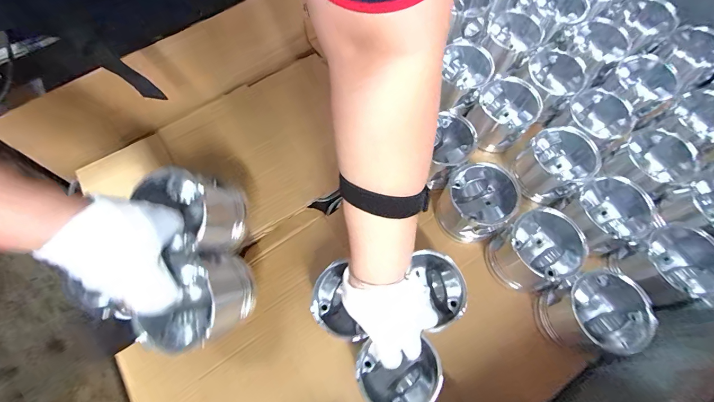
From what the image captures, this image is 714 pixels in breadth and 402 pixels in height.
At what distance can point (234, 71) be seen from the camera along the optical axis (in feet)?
2.09

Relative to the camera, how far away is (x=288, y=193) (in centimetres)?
55.3

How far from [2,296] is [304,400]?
37.2cm

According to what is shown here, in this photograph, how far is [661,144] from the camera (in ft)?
1.68

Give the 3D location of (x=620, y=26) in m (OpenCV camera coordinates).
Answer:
(0.463, -0.306, 0.576)

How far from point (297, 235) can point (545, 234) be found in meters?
0.37

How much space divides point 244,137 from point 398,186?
1.436 feet

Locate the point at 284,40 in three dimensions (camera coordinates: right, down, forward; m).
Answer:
(-0.144, -0.320, 0.652)

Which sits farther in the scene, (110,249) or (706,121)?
(706,121)

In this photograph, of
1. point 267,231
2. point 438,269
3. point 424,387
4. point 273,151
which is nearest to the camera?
point 424,387

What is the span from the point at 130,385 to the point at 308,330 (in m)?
0.24

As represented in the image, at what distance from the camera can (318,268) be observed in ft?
1.67

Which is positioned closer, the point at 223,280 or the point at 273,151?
the point at 223,280

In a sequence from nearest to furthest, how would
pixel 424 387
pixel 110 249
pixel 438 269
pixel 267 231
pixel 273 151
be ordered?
pixel 110 249 < pixel 424 387 < pixel 438 269 < pixel 267 231 < pixel 273 151

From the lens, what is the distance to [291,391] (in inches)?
17.79

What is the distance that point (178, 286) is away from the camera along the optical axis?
33.1 cm

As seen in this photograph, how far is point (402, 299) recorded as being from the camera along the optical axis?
37.0 cm

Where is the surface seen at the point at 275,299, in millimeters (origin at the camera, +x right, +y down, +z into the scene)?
(-124, 150, 498)

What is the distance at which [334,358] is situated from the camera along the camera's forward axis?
466mm

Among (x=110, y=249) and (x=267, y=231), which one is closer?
(x=110, y=249)

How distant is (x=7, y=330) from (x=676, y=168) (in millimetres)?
883

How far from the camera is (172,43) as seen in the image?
555mm

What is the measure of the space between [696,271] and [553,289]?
18.6 cm
